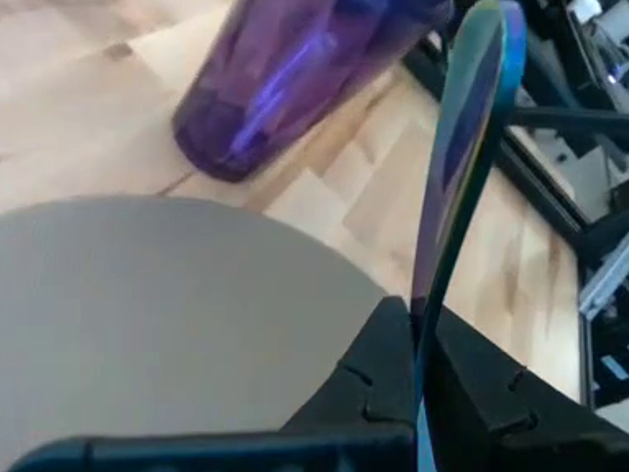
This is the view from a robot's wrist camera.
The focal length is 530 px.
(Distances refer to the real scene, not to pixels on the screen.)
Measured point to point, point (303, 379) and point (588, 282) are 46.0 centimetres apart.
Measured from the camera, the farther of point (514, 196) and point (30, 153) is point (514, 196).
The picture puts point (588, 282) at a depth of 60.0 centimetres.
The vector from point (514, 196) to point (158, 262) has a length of 46.2 centimetres.
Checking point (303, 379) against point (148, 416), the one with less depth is point (148, 416).
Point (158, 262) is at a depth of 26.6 centimetres.
